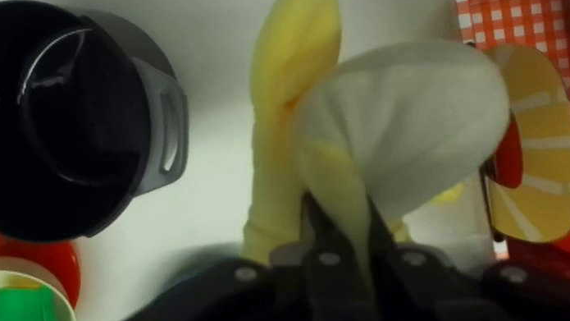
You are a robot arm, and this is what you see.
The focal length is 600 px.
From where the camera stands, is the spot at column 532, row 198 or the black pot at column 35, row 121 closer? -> the spot at column 532, row 198
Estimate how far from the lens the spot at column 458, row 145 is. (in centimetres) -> 15.8 centimetres
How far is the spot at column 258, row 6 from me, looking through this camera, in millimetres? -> 347 millimetres
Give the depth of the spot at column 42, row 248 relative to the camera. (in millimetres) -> 349 millimetres
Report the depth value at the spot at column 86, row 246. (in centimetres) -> 36.5 centimetres
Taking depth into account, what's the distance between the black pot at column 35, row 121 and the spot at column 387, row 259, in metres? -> 0.276 metres
